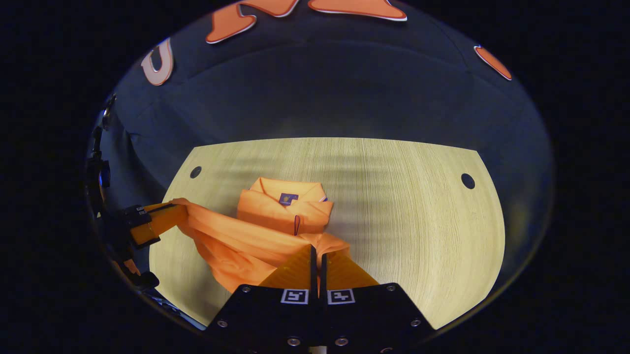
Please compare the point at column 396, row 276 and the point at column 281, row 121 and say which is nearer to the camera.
The point at column 396, row 276
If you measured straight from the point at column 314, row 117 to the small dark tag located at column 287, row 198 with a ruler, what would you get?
23.2 cm
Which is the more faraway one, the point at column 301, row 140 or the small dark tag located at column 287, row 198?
The point at column 301, row 140
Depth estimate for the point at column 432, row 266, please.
19.5 cm
